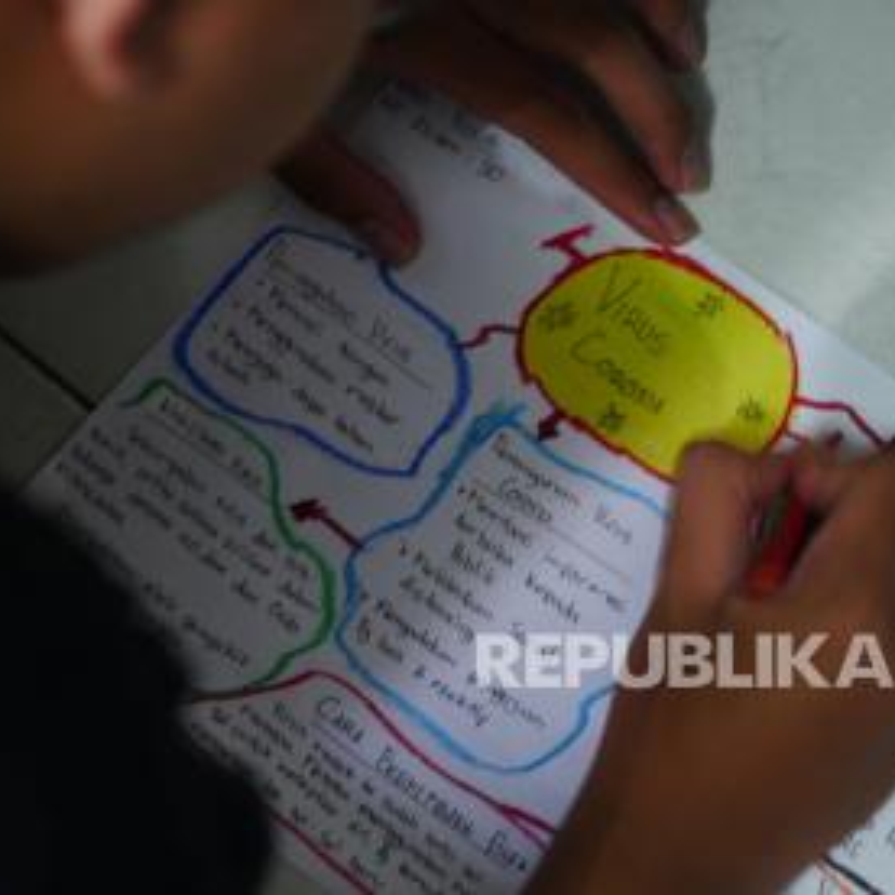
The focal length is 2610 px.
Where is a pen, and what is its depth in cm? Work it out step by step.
Position in the image: (779, 539)
Opposite edges: (753, 598), (835, 432)
Apparent span = sqrt((835 - 753)**2 + (598 - 432)**2) = 185 px
Real span ~ 5.2 cm
Distance = focal length * real span / apparent span = 2610 * 5.2 / 185 = 73.4 cm
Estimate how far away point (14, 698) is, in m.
0.57
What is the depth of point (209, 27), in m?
0.55
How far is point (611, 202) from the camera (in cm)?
76.6
